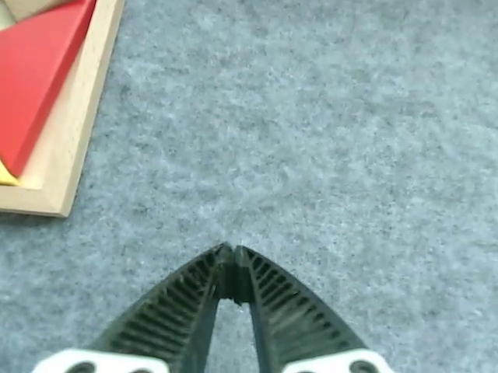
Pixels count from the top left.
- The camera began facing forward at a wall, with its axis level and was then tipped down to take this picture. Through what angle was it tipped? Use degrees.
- 72 deg.
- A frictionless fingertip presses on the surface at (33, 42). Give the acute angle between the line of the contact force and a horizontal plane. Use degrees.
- 89 deg.
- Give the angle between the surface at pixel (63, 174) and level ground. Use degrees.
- 3 deg.
